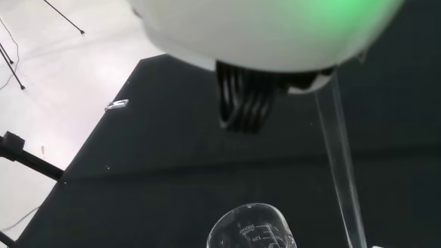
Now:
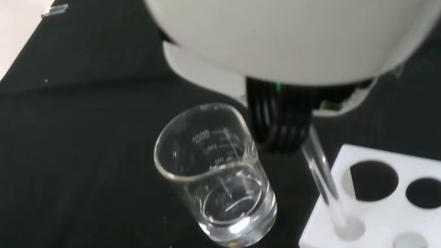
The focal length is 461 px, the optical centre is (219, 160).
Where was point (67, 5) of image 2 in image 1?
[127, 100]
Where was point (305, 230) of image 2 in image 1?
out of view
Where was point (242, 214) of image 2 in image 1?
out of view
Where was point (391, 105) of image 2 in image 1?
[420, 202]
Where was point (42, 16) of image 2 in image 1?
[106, 109]
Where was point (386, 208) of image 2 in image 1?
out of view
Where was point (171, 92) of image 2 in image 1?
[219, 182]
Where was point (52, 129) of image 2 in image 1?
[113, 212]
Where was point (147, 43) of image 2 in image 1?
[197, 136]
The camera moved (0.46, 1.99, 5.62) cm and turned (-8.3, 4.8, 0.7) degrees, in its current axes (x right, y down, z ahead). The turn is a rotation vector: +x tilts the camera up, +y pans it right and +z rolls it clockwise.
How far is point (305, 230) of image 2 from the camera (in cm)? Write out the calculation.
Same point in image 1: out of view, so can't triangulate
Estimated depth ≈ 25.9 cm
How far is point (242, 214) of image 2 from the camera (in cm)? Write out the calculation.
Same point in image 1: out of view, so can't triangulate
Estimated depth ≈ 35.6 cm
